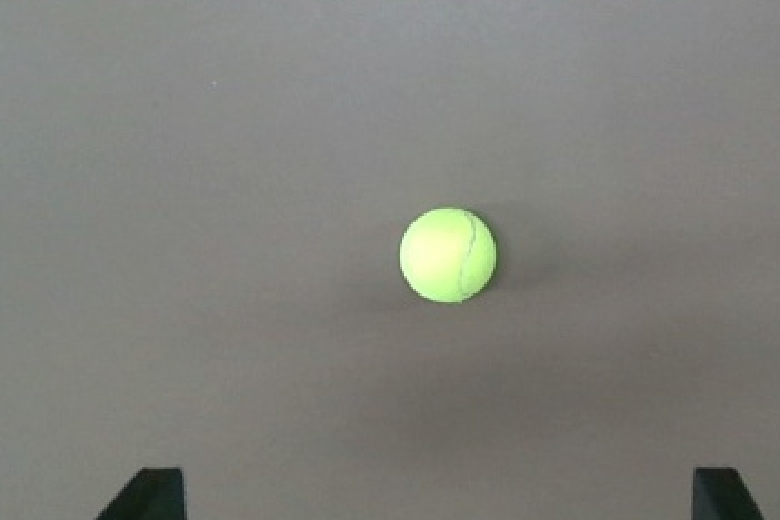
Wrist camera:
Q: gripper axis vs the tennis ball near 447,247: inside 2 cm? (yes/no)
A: no
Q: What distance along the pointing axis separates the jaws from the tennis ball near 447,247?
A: 41.2 cm
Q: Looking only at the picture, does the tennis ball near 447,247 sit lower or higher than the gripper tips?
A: higher
